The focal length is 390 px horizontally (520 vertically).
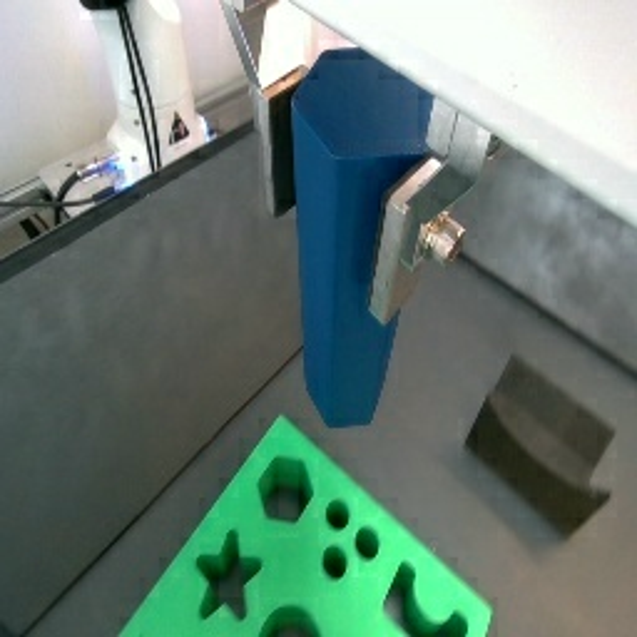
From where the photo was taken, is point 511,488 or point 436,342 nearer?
point 511,488

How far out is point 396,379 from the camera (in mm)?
496

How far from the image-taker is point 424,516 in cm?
40.7

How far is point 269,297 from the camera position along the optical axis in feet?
1.596

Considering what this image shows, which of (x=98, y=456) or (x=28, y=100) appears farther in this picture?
(x=28, y=100)

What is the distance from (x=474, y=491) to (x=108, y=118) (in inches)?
33.93

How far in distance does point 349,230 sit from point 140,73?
499mm

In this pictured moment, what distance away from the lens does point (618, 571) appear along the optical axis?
15.09 inches

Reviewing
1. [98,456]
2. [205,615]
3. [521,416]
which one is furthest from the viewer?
[521,416]

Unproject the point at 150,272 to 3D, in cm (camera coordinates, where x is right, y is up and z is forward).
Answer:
(-16.9, 3.9, 40.9)

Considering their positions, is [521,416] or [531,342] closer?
[521,416]

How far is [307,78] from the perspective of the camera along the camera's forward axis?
133mm

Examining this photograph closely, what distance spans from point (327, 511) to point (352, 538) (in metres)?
0.030

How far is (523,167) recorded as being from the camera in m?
0.582

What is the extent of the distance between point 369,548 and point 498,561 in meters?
0.137

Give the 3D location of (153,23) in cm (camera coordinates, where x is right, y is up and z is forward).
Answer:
(-20.2, 28.5, 49.3)

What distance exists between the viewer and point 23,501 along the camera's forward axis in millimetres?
342

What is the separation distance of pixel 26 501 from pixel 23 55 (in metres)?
0.644

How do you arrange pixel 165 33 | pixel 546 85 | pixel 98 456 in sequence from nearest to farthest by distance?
pixel 546 85
pixel 98 456
pixel 165 33

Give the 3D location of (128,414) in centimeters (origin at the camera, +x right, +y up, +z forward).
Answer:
(-18.5, -7.1, 39.2)

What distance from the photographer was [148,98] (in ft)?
1.726

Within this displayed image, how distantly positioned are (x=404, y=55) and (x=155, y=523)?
0.412 metres

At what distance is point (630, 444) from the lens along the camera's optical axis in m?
0.457
